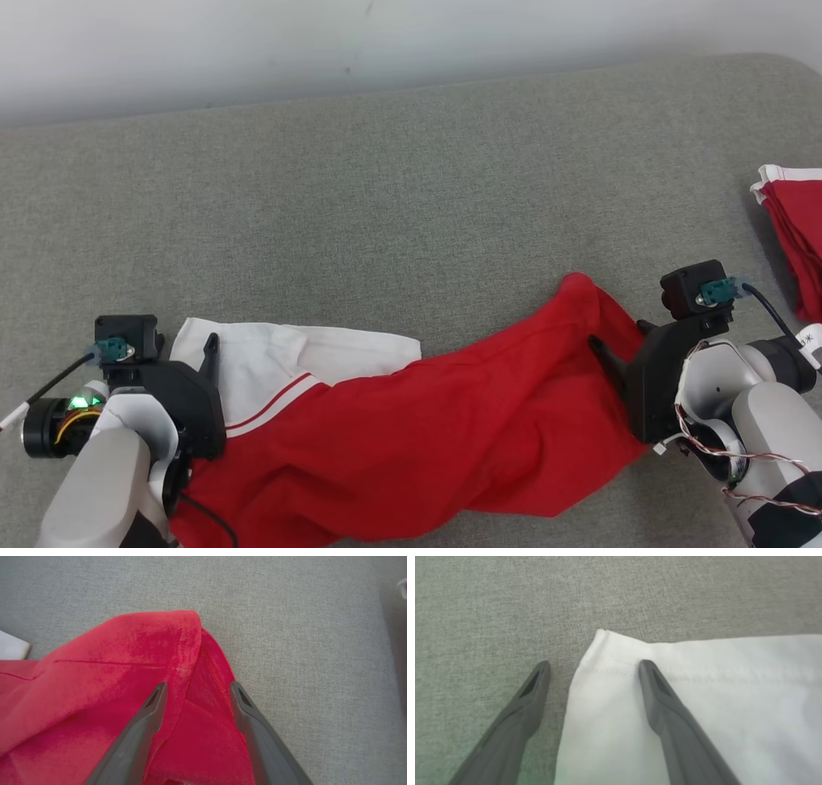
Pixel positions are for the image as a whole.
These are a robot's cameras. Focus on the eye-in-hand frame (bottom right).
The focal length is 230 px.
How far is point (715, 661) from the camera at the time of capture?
11.2 cm

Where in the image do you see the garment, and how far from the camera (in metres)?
[734, 706], 0.106 metres

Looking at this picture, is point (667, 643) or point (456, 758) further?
point (667, 643)

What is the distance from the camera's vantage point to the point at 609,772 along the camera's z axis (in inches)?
3.49

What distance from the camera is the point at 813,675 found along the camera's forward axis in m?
0.116

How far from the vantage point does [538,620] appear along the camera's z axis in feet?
0.351

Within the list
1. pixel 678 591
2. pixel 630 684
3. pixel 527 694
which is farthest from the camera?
pixel 678 591

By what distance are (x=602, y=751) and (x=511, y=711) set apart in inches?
1.56

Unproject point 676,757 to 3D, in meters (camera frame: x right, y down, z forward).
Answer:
(0.018, 0.027, 0.071)

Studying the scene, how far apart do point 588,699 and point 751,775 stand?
0.074m

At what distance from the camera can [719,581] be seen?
0.436ft

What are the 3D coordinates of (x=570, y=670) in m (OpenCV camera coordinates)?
(-0.022, 0.000, 0.101)

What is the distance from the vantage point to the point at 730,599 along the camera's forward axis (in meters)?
0.129

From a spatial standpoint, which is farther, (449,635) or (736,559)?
(736,559)

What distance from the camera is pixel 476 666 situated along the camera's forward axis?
0.094m

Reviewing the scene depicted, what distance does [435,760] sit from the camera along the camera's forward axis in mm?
81

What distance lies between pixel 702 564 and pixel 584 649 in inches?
3.60

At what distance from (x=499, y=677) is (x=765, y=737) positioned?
12.0cm
